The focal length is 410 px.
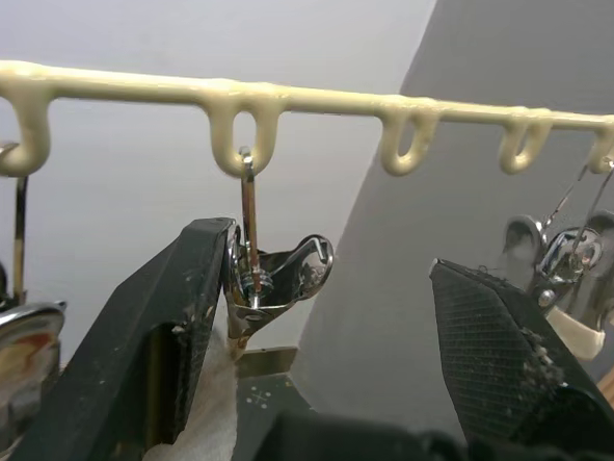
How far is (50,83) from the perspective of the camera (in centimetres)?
7.4

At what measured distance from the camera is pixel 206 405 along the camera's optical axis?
0.10 m

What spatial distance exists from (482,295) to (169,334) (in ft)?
0.20

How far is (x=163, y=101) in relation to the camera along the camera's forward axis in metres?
0.08

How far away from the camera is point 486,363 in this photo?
77 mm

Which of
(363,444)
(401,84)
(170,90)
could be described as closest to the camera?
(363,444)

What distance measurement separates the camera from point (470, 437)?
78mm

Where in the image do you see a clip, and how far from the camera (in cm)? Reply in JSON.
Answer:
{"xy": [272, 279], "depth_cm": 10.2}

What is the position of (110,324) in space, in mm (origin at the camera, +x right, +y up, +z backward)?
(-31, -15, -63)

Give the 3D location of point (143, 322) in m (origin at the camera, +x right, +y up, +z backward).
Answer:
(-0.026, -0.014, -0.063)

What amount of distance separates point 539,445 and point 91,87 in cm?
10.2

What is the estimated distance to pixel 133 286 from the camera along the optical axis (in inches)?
2.76

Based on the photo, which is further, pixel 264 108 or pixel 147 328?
pixel 264 108

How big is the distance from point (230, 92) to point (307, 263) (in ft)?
0.15

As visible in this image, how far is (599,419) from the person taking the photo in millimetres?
60

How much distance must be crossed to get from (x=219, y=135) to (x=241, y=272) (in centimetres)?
3.2

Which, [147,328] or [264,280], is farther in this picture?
[264,280]

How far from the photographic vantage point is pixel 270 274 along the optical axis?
10.2 cm
